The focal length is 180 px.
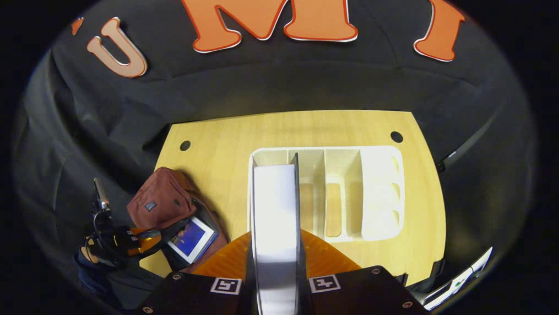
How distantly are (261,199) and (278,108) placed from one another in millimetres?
536

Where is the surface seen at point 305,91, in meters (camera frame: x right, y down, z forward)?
(0.080, -0.222, 0.499)

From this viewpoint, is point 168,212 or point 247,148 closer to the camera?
point 168,212

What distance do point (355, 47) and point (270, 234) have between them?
1.399 feet

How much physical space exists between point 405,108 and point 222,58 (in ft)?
2.097

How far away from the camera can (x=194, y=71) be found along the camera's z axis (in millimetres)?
400

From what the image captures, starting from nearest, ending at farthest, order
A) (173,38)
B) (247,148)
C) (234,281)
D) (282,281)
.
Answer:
1. (234,281)
2. (282,281)
3. (173,38)
4. (247,148)

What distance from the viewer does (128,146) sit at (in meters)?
0.611

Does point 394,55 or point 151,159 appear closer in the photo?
point 394,55

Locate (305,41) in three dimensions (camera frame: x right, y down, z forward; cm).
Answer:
(6.1, -28.3, 30.3)

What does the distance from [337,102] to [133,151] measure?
0.908 metres

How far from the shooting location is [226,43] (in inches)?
12.26

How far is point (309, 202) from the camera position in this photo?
513 mm

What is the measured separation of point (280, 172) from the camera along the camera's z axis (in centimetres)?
11.7

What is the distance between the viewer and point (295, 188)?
113 mm

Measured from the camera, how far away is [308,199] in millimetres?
519

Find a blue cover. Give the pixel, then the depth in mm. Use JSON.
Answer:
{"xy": [190, 239], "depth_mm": 445}

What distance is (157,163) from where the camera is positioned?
0.669m
